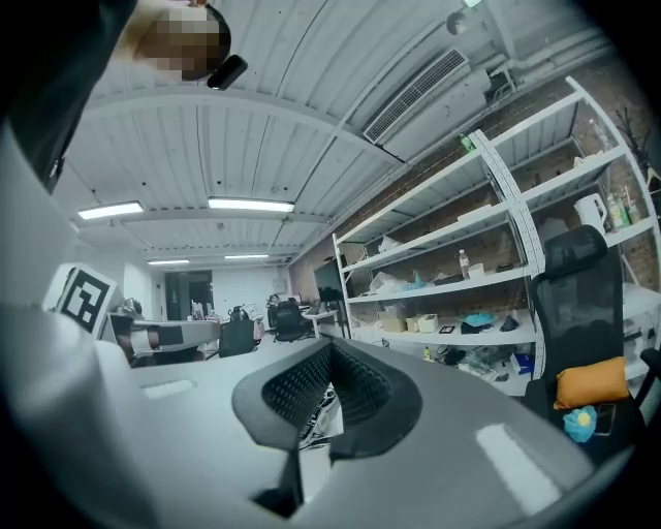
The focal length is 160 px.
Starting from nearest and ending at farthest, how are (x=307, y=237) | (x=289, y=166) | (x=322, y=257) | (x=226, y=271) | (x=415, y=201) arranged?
(x=415, y=201) → (x=289, y=166) → (x=322, y=257) → (x=307, y=237) → (x=226, y=271)

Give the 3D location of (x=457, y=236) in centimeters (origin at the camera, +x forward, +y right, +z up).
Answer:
(122.1, 116.5, 23.5)

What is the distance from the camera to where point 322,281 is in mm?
2923

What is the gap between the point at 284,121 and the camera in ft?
3.936

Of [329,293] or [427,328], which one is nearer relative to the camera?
[427,328]

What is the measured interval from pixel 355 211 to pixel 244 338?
2.512m

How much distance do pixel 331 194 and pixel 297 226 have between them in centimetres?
131.8

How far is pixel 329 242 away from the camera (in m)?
3.414

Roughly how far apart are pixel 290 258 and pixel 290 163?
13.071ft

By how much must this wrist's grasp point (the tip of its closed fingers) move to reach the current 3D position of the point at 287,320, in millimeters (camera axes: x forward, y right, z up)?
(2908, -924, -1179)

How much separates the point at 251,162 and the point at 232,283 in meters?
4.610

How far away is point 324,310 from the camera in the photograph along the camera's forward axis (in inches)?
126.01

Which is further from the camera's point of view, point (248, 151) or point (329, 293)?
point (329, 293)

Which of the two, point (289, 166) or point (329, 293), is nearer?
point (289, 166)

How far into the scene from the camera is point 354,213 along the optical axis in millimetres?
2661

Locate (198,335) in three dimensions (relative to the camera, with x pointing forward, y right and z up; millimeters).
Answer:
(129, -146, -81)

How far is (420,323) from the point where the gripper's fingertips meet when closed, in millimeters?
1441

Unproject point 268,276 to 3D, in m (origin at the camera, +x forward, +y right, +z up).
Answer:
(5.488, -2.402, -0.567)

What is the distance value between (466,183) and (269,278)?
229.62 inches

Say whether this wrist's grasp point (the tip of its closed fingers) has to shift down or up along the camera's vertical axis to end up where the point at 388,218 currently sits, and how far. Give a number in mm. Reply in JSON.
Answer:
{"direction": "up", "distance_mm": 529}

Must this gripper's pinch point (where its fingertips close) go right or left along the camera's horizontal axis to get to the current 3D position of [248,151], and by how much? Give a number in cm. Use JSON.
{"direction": "left", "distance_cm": 96.1}

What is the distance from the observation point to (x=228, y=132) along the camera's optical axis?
1.132 m

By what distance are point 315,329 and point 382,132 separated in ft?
10.058

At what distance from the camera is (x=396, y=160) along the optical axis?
67.22 inches

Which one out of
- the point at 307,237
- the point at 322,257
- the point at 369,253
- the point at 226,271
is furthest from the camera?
the point at 226,271

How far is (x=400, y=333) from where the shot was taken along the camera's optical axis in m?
1.360

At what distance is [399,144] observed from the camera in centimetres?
132.8
